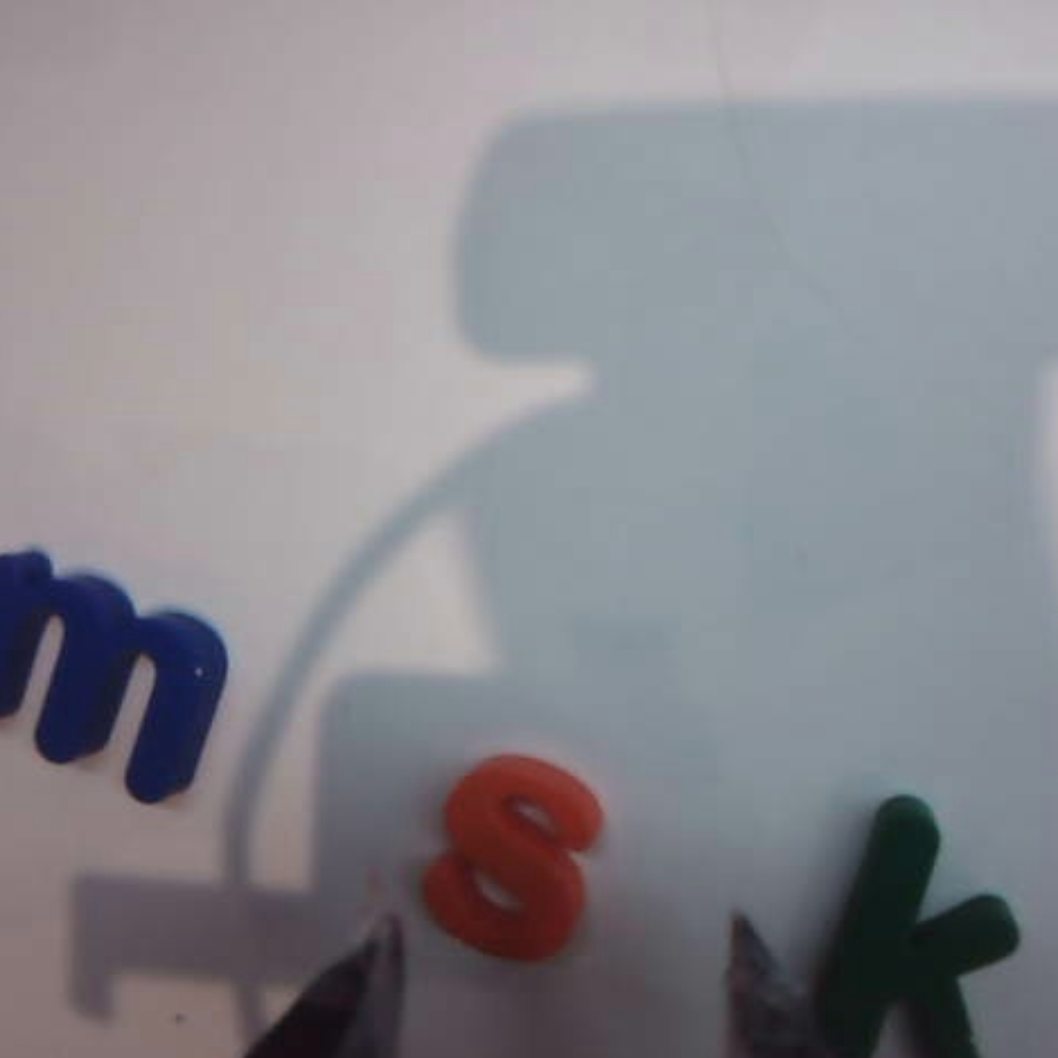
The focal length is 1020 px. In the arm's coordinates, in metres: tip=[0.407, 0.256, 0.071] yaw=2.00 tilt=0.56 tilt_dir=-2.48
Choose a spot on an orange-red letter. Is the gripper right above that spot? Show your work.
Orange-red letter: at (501, 844)
Spot straight below the gripper: (624, 840)
Error right in the picture: about -0.013 m
Error up in the picture: about 0.000 m
Picture right, in the arm's axes = (cos(yaw), sin(yaw)) = (cos(2.00), sin(2.00)) = (-0.416, 0.909)
Picture up, in the arm's axes = (-sin(yaw), cos(yaw)) = (-0.909, -0.416)
Move = error right * picture right + error up * picture up = -0.013 * (-0.416, 0.909) + 0.000 * (-0.909, -0.416) = (0.005, -0.012) m
Goal = tip + move = (0.407, 0.256) + (0.005, -0.012) = (0.412, 0.244) m
Distance to move = sqrt(0.005^2 + (-0.012)^2) = 0.013 m
Lined up (within 0.02 m)? 0.013 < 0.02, so yes
